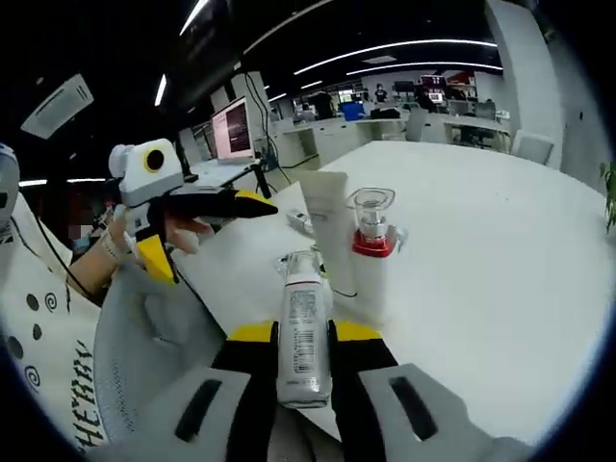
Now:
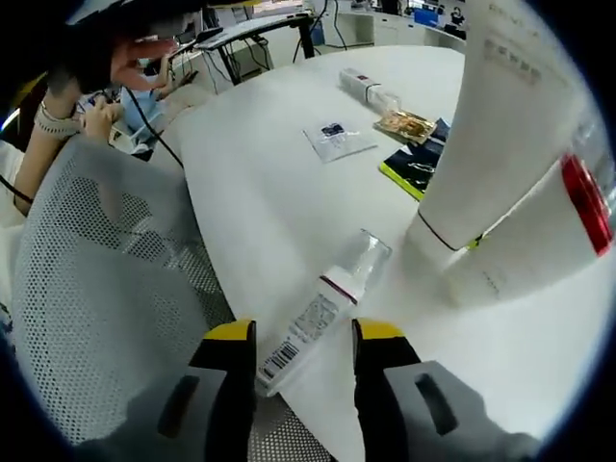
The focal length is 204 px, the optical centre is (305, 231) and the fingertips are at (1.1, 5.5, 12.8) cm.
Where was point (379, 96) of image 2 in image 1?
[311, 228]
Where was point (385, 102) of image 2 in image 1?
[315, 230]
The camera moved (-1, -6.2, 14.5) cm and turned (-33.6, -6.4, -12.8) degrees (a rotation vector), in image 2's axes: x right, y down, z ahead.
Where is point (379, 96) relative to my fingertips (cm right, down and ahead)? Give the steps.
Match in image 1: (311, 228)
Lens distortion: too large to triangulate
Estimated depth ≈ 20.6 cm
Right of the camera ≈ 9.5 cm
Down from the camera ≈ -17.2 cm
Offset = (right, down, depth) - fingertips = (9.5, -17.2, 20.6) - (1.1, 5.5, 12.8) = (8.4, -22.7, 7.8) cm
Between the fingers? no
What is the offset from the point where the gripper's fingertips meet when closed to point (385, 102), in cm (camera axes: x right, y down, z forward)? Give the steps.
Match in image 1: (315, 230)
Lens distortion: too large to triangulate
Estimated depth ≈ 20.5 cm
Right of the camera ≈ 10.1 cm
Down from the camera ≈ -16.2 cm
Offset = (right, down, depth) - fingertips = (10.1, -16.2, 20.5) - (1.1, 5.5, 12.8) = (9.0, -21.7, 7.7) cm
Between the fingers? no
